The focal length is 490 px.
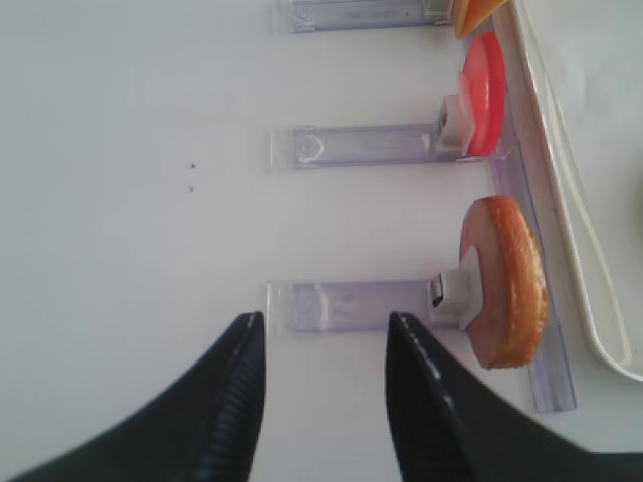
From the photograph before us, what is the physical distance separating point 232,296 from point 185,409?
0.870ft

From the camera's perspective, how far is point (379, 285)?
335mm

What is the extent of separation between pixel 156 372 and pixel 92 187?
0.499ft

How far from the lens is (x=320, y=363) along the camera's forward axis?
317mm

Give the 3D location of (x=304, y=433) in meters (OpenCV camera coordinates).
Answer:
(-0.011, 0.130, 0.300)

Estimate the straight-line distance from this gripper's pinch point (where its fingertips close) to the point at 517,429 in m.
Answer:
0.057

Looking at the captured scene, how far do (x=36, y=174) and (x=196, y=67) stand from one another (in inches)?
6.01

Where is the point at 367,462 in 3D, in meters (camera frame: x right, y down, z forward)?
(0.026, 0.144, 0.292)

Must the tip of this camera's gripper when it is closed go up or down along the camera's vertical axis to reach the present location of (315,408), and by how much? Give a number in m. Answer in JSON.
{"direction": "down", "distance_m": 0.089}

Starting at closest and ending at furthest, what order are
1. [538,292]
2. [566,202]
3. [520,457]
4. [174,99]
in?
[520,457] → [538,292] → [566,202] → [174,99]

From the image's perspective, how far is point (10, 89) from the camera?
0.421 meters

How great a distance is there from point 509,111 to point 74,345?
14.04 inches

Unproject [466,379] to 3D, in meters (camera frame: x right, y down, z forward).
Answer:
(0.025, 0.028, 0.086)

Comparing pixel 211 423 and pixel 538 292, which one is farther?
pixel 538 292

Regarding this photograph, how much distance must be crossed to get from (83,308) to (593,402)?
13.14 inches

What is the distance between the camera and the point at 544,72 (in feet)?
1.319

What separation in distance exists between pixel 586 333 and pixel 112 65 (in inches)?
16.52

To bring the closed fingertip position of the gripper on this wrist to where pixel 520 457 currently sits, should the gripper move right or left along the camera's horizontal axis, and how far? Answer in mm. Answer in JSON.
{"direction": "right", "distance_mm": 24}

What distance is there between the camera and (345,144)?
1.261 feet

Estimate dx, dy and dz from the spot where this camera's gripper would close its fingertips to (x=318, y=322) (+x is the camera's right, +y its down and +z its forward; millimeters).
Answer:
(-4, 41, 206)

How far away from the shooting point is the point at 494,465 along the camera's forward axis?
0.198 ft

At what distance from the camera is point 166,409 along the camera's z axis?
7.6cm

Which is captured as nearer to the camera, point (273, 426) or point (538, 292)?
point (538, 292)

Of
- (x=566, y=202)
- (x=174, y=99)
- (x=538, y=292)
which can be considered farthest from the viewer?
(x=174, y=99)

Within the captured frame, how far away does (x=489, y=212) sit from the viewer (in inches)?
10.38

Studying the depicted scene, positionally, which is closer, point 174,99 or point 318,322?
point 318,322

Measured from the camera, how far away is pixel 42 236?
0.362 m
